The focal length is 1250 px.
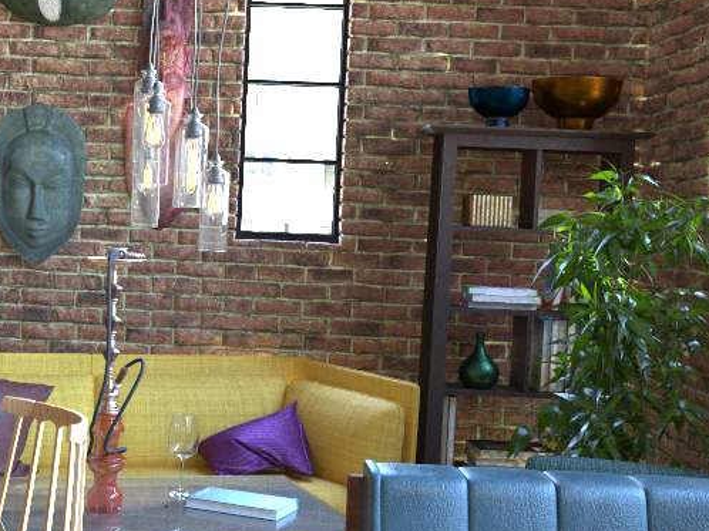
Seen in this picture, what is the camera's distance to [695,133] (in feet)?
14.9

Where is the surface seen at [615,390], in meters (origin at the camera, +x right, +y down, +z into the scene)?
(0.75, 0.36, 3.80)

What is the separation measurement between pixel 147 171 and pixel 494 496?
1.31 meters

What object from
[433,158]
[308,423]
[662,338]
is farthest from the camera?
[433,158]

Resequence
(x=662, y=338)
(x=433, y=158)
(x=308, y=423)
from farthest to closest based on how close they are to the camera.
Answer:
1. (x=433, y=158)
2. (x=308, y=423)
3. (x=662, y=338)

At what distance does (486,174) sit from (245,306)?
1074 mm

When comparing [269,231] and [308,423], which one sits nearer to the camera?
[308,423]

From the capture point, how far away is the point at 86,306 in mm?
4884

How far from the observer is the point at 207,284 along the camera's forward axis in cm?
493

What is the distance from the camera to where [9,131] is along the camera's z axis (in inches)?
186

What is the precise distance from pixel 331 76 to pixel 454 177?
752mm

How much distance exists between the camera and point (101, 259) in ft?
10.5

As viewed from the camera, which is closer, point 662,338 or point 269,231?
point 662,338

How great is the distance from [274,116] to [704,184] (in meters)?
1.64

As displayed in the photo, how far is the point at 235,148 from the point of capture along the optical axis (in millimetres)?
4933

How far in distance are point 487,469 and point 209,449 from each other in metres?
2.07

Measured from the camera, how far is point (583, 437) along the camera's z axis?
3821 millimetres

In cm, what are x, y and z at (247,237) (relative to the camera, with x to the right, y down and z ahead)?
(-43, -11, 503)

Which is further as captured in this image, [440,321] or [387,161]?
[387,161]

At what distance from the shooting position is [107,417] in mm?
3260

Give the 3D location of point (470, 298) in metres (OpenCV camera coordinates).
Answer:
(0.42, 0.12, 4.78)

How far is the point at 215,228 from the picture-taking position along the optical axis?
3400mm

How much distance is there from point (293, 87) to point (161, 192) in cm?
70
